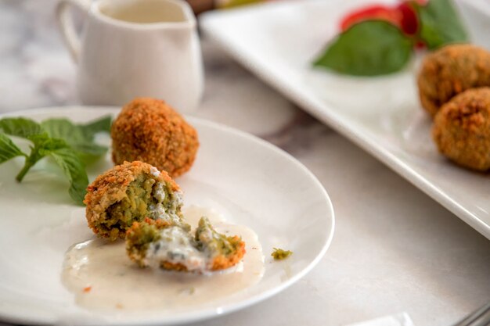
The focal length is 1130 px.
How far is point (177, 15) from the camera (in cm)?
63.3
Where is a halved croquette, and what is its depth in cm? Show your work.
Position in the image: (182, 247)
Opposite edges: (126, 241), (243, 253)
Span in pixels = sqrt((243 - 126)^2 + (253 - 241)^2) = 118 px
Real span: about 4.9 cm
Distance = focal length * real span / span in pixels = 1130 * 4.9 / 118 = 46.9 cm
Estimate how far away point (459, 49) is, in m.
0.615
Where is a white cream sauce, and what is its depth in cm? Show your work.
Position in the image: (156, 284)
Opposite edges: (63, 283), (262, 264)
Span in pixels = sqrt((262 - 63)^2 + (283 - 264)^2) = 200 px
Real span: about 8.2 cm
Distance = focal length * real span / span in pixels = 1130 * 8.2 / 200 = 46.3 cm
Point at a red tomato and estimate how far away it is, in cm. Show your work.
Position in the image: (370, 16)
Opposite edges: (340, 21), (398, 12)
Span in pixels = sqrt((398 - 340)^2 + (21 - 12)^2) = 59 px
Real span: about 3.8 cm
Distance = focal length * real span / span in pixels = 1130 * 3.8 / 59 = 72.8 cm
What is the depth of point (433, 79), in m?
0.611
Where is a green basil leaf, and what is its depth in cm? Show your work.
Position in the image: (368, 50)
Opposite edges: (314, 62), (412, 43)
Span in pixels = sqrt((412 - 314)^2 + (62 - 43)^2) = 100 px
Real span: about 6.0 cm
Distance = focal length * real span / span in pixels = 1130 * 6.0 / 100 = 67.8 cm
